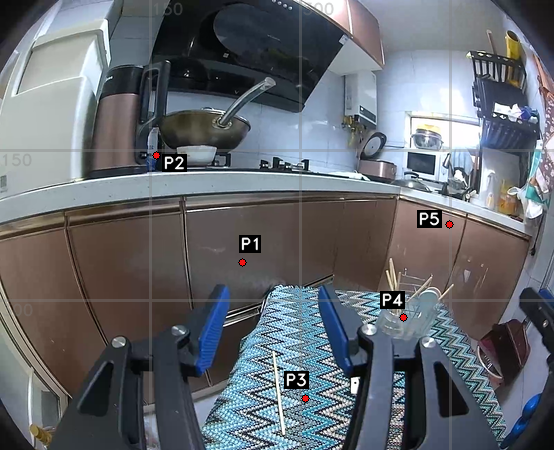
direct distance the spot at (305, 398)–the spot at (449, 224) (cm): 111.8
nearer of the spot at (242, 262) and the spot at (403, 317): spot at (403, 317)
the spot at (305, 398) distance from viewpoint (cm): 28.7
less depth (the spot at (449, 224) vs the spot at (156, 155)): spot at (156, 155)
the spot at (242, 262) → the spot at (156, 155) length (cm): 44.4
